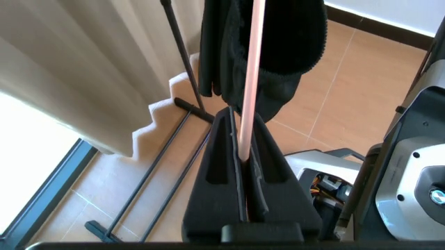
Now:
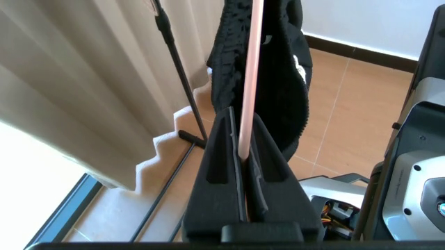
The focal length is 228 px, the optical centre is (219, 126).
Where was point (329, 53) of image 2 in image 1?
[335, 21]
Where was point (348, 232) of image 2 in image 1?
[334, 203]
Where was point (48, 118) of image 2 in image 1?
[37, 82]
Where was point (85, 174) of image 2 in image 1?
[80, 139]
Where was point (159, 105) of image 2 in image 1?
[155, 71]
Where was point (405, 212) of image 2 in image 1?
[398, 198]
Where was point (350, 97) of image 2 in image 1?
[351, 71]
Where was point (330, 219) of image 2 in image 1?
[319, 190]
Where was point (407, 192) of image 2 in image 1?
[403, 179]
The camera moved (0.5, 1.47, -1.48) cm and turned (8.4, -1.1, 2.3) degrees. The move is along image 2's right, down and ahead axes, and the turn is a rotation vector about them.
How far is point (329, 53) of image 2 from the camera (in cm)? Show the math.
In image 1: (335, 21)
Lens distortion: small
Corrected for the turn = (335, 21) rotated by (-8.4, 1.1, -2.3) degrees = (330, 54)
Shift in x = 330 - 329 = 1 px, too small to triangulate
Depth by eye ≈ 161.1 cm
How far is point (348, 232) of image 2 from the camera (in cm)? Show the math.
In image 1: (334, 203)
Lens distortion: small
Corrected for the turn = (334, 203) rotated by (-8.4, 1.1, -2.3) degrees = (351, 238)
Shift in y = 238 - 232 = 6 px, too small to triangulate
Depth by eye ≈ 85.7 cm
